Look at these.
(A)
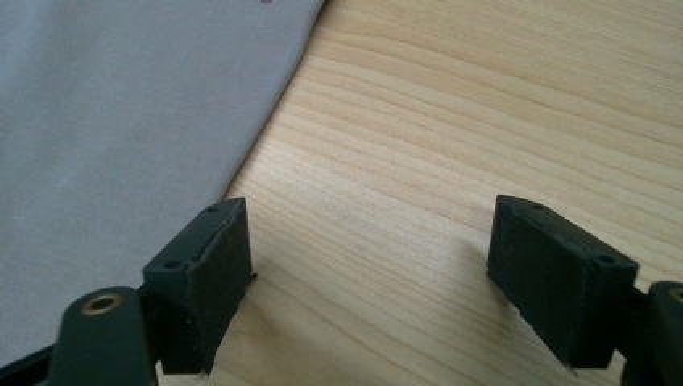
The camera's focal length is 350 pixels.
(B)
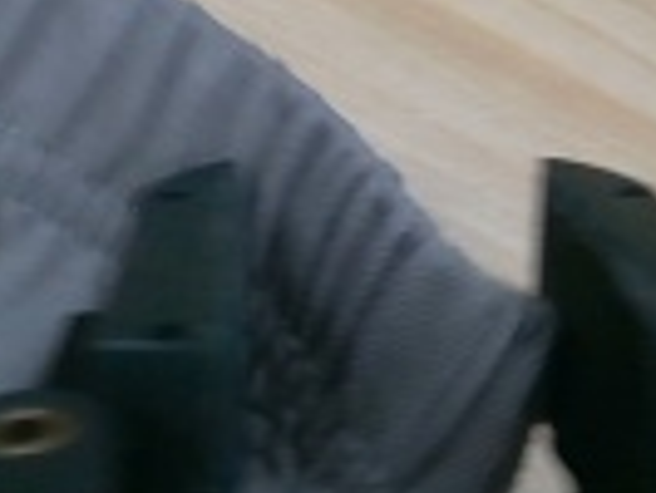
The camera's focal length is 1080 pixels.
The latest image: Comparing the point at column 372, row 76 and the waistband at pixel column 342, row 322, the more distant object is the point at column 372, row 76.
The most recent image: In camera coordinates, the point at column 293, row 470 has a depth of 110mm.
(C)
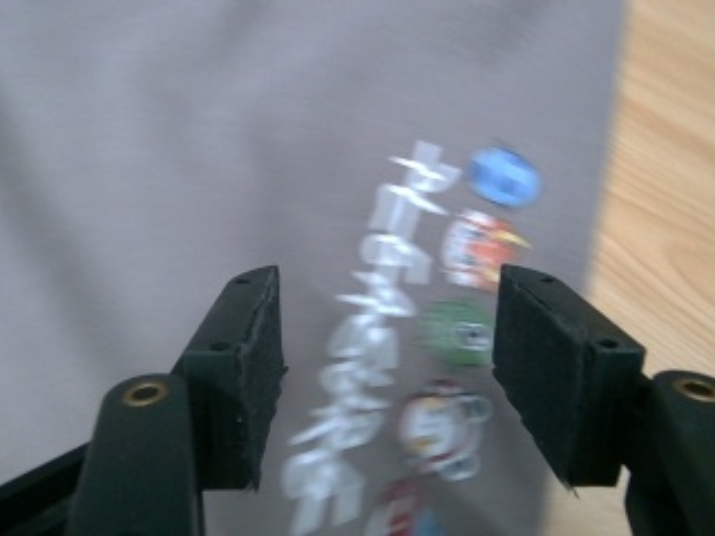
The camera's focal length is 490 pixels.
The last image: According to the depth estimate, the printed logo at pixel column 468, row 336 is 125mm from the camera.
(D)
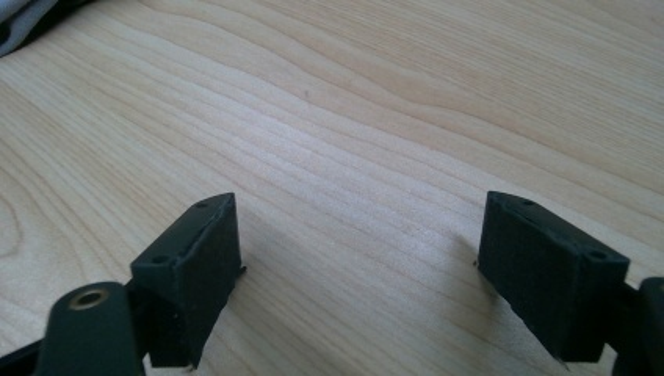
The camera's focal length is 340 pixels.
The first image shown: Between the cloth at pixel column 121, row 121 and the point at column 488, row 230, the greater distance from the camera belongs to the cloth at pixel column 121, row 121.
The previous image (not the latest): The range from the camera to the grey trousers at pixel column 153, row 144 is 144mm.
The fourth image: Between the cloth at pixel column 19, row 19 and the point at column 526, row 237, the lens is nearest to the point at column 526, row 237.
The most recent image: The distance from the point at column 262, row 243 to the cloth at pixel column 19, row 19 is 192mm.
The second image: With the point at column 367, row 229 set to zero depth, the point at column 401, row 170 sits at 31mm.
